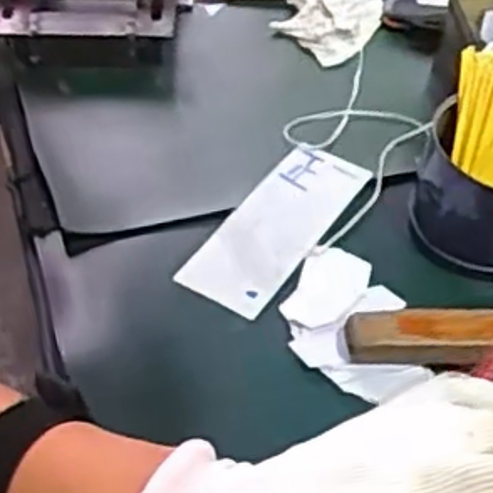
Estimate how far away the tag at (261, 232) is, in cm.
61.8
